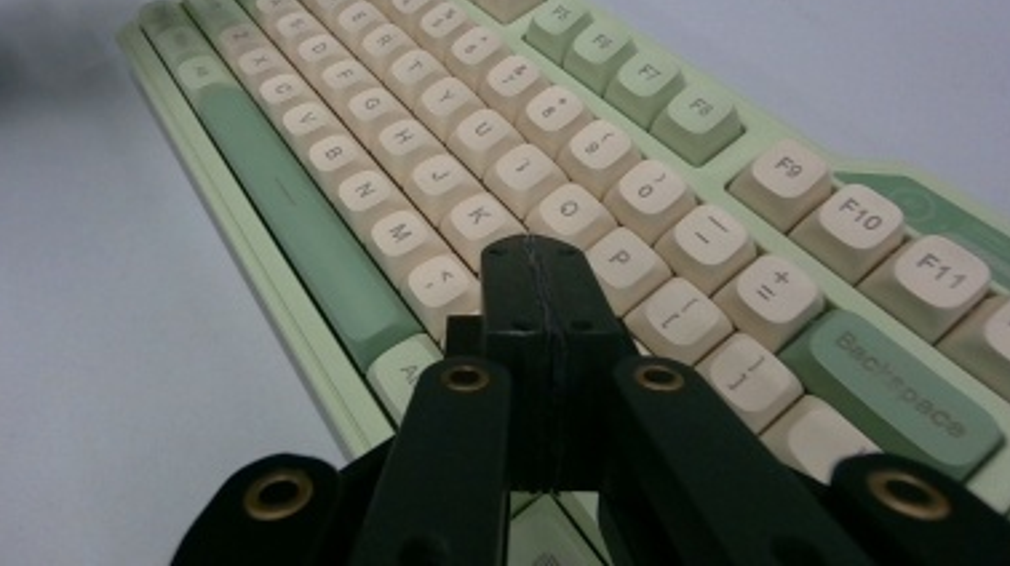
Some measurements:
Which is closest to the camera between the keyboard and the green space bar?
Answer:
the green space bar
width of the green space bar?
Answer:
1.7 centimeters
